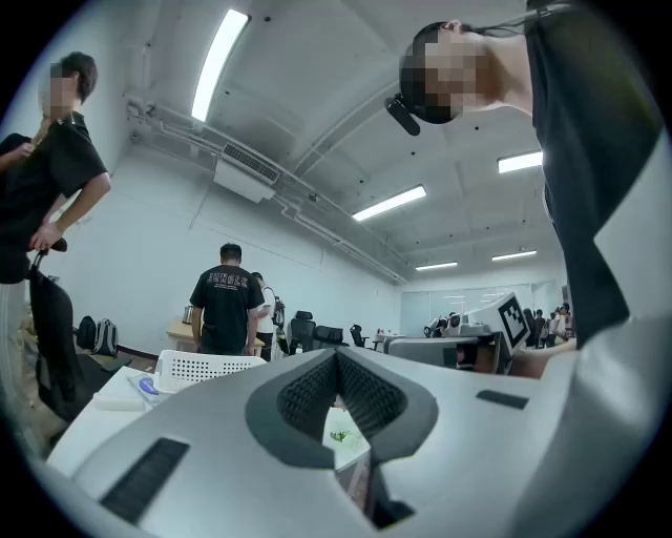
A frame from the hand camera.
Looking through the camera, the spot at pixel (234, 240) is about 2.51 m away.
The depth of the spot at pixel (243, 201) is 2.64 m.
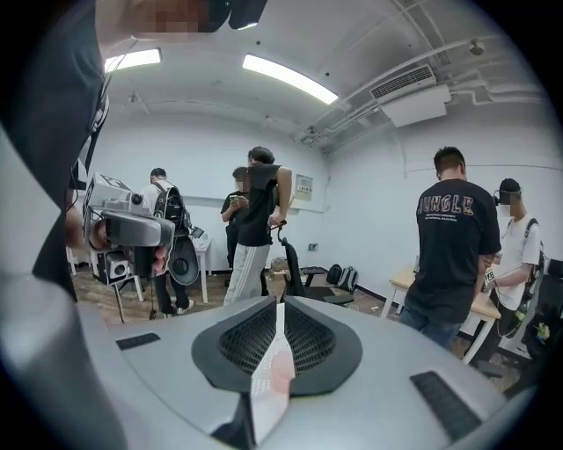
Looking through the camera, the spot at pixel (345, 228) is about 2.72 m away.
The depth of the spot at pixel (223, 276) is 2.39 m.
